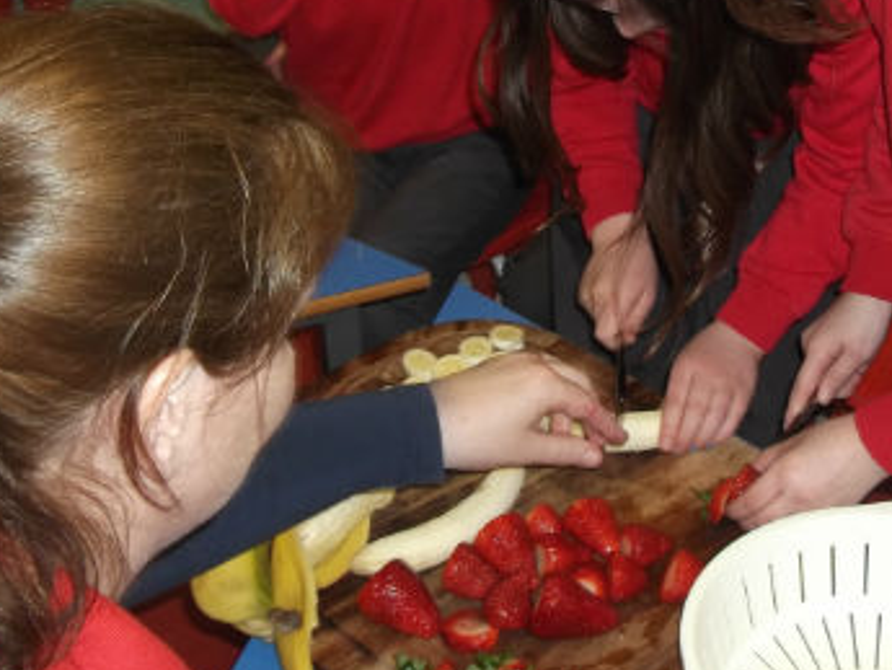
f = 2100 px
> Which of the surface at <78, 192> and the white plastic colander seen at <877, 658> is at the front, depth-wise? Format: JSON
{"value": "surface at <78, 192>"}
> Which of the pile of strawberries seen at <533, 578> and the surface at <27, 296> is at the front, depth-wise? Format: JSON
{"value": "surface at <27, 296>"}
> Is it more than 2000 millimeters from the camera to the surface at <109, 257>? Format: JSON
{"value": false}
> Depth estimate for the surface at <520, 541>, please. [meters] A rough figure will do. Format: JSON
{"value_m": 1.40}
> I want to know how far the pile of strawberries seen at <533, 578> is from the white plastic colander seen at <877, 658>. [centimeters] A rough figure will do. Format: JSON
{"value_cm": 23}
